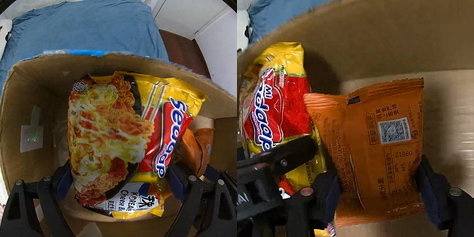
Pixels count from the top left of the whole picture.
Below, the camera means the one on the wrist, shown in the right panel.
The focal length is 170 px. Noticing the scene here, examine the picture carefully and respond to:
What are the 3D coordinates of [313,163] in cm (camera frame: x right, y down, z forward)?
(-3.5, 3.6, 13.3)

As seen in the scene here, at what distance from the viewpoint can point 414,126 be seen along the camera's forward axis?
0.295 feet

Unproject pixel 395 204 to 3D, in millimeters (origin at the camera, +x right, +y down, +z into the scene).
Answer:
(24, 55, 98)

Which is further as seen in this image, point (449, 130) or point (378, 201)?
point (449, 130)

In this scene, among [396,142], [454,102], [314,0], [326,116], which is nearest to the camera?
[396,142]

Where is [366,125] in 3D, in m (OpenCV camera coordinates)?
(0.006, 0.004, 0.098)

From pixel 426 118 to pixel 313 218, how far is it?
0.127 metres

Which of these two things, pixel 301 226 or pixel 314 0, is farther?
pixel 314 0

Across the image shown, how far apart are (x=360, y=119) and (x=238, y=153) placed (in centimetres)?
14.9

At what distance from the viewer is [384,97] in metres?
0.096

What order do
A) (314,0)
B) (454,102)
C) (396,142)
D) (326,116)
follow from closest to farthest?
(396,142) → (326,116) → (454,102) → (314,0)

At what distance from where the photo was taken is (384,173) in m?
0.094

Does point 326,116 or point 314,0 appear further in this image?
point 314,0

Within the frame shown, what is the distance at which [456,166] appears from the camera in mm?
133

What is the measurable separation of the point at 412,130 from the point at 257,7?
1563 mm

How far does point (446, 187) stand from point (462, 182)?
81mm

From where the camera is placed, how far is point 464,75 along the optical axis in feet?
0.435

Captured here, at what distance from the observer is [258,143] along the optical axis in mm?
119

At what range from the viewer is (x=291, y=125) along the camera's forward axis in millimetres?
120

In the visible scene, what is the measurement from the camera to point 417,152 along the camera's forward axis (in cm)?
9.0

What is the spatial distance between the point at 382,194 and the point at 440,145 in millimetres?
80

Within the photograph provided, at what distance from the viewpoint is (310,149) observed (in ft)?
0.404

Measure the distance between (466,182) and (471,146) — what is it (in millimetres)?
35
